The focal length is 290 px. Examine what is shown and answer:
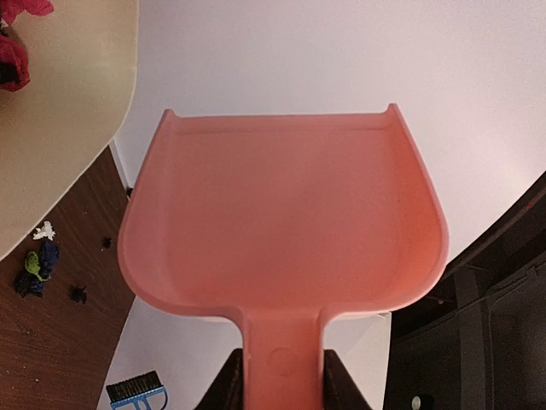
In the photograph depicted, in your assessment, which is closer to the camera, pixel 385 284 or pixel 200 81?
pixel 385 284

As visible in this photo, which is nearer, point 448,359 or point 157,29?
point 157,29

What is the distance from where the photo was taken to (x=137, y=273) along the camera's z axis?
0.106 m

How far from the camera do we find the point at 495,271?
238.3 centimetres

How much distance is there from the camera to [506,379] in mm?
1681

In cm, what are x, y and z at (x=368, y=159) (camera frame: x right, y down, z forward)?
(5.0, -3.0, 15.4)

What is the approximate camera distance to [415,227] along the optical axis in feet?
0.417

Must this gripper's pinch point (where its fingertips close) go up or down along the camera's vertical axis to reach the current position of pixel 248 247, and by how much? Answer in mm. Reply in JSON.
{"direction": "up", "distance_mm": 36}

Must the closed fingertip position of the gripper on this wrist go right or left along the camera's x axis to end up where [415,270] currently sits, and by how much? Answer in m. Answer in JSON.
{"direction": "right", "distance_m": 0.059}

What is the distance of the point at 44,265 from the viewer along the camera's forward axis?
0.401 m

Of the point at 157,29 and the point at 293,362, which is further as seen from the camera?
the point at 157,29

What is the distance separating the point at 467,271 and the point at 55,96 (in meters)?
3.091

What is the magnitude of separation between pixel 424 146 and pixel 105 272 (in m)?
0.805

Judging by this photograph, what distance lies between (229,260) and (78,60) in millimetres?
220

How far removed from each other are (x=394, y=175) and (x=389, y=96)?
34.5 centimetres

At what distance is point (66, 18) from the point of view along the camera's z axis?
0.158 meters

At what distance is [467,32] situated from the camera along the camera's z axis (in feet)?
0.995

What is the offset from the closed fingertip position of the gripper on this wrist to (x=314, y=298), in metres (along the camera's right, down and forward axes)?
(0.015, -0.014, 0.033)

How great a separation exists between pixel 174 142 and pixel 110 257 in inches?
26.33

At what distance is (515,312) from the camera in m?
1.912

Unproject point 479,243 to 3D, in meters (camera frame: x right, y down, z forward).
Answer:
(1.785, 0.271, 2.134)

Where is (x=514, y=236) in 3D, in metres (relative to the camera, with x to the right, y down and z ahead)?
(2.210, 0.214, 2.090)

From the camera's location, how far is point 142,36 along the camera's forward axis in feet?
1.272

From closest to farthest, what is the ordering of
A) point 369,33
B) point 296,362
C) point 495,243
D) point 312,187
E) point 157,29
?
point 296,362, point 312,187, point 369,33, point 157,29, point 495,243

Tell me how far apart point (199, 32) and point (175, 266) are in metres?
0.407

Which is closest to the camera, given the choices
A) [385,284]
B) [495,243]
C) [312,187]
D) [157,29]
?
[385,284]

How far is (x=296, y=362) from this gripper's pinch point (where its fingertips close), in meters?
0.016
